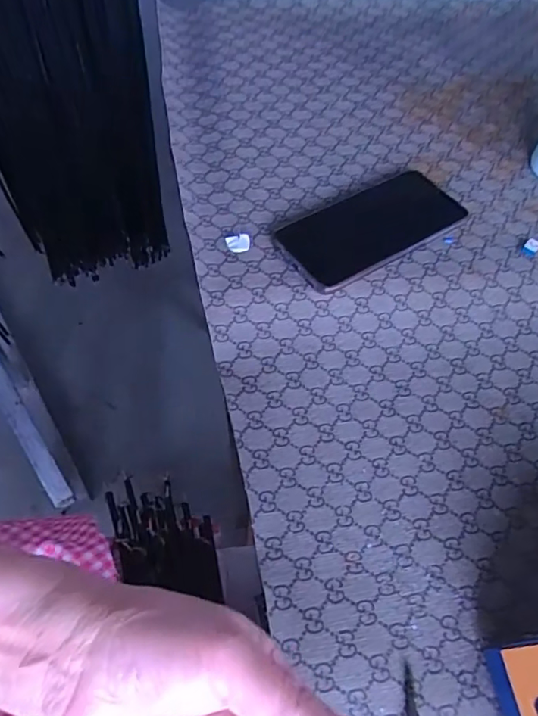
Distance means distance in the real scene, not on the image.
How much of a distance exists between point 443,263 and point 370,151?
0.140m

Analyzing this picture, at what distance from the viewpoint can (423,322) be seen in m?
0.409

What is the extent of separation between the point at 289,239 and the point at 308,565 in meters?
0.242

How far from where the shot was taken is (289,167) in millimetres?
477

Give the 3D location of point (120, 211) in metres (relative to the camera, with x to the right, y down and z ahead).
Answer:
(-0.262, -0.258, 0.952)

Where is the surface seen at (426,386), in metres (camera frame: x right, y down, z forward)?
(0.112, 0.020, 0.386)

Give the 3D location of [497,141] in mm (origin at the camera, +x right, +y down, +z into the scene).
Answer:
(214, -202, 506)

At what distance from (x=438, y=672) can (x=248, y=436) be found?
17.2 cm

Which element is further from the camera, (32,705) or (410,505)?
(410,505)

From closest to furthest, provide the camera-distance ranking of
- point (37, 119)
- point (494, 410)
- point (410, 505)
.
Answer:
point (410, 505), point (494, 410), point (37, 119)

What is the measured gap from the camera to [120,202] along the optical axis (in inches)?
36.92

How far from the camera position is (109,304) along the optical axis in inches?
47.39

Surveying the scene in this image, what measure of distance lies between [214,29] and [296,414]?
17.61 inches

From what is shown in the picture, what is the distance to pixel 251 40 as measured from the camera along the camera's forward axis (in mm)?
569

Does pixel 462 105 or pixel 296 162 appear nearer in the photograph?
pixel 296 162

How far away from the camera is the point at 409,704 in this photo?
289 mm

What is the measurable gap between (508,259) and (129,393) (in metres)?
0.863

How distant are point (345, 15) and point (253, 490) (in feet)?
1.757

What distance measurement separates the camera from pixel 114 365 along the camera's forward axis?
117.3 centimetres

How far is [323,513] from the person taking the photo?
1.115 ft

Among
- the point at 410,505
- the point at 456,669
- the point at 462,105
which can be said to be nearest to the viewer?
the point at 456,669

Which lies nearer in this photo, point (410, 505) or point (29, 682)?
point (29, 682)

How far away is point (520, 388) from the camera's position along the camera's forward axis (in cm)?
38.8
